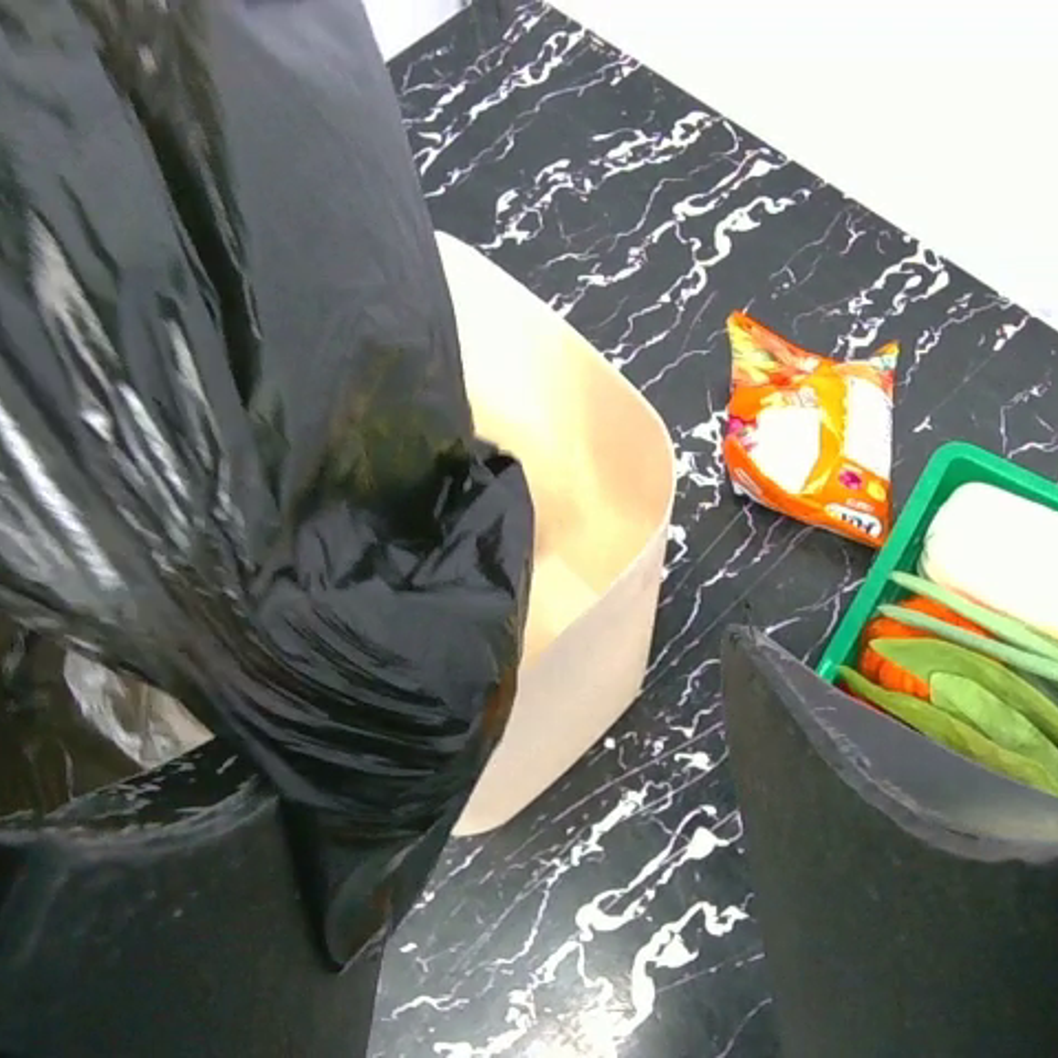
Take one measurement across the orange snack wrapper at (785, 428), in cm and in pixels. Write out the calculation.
Real size ≈ 11.1 cm
Edge pixels: (726, 426), (891, 432)
Size in pixels = √((891 − 726)² + (432 − 426)²) = 165 px
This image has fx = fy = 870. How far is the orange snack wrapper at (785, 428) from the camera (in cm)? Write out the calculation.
Distance = focal length × real size / size in pixels = 870 × 11.1 / 165 = 58.5 cm
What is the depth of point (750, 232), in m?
0.69
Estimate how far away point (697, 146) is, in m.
0.73
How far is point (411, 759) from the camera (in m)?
0.10
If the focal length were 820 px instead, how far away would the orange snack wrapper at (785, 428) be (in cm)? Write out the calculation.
Distance = focal length × real size / size in pixels = 820 × 11.1 / 165 = 55.2 cm
